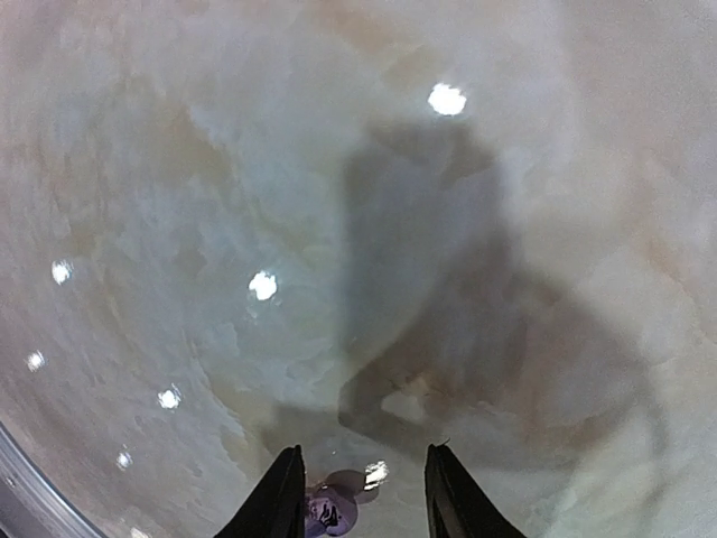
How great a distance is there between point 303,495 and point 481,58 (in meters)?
0.114

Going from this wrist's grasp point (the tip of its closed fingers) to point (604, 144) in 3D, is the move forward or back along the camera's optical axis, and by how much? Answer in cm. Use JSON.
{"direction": "back", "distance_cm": 1.9}

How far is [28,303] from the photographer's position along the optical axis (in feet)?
0.423

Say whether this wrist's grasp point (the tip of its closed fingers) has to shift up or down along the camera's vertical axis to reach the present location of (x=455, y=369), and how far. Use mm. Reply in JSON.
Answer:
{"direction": "up", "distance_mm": 26}

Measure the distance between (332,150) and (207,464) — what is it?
4.90 inches

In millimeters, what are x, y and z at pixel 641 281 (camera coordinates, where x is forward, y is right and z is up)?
(81, 73, -4)

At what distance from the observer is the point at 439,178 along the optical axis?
85 mm

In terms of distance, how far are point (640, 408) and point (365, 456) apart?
3.48 inches

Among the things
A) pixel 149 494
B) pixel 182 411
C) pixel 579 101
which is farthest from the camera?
pixel 149 494

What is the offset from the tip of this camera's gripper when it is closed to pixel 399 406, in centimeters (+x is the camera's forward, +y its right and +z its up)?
(1.0, 1.0, 1.3)

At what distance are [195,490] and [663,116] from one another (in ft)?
0.689

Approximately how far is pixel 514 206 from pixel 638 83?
4.6 cm

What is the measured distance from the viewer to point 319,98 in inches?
3.33

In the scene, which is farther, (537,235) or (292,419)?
(292,419)

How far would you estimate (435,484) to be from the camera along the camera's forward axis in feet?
0.256

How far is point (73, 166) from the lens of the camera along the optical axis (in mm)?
104

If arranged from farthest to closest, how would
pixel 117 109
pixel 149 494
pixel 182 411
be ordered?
1. pixel 149 494
2. pixel 182 411
3. pixel 117 109

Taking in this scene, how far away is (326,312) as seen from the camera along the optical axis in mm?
99

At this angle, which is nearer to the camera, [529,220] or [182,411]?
[529,220]

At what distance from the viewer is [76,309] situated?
121mm

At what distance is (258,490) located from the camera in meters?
0.070

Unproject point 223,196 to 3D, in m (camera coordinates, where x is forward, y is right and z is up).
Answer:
(0.096, -0.036, 0.019)

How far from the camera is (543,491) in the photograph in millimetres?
104

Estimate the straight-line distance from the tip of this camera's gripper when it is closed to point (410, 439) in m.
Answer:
0.019

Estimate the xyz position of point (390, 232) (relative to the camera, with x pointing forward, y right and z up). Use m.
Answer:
(0.091, 0.007, 0.008)

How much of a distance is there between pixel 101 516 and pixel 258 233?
0.786 feet
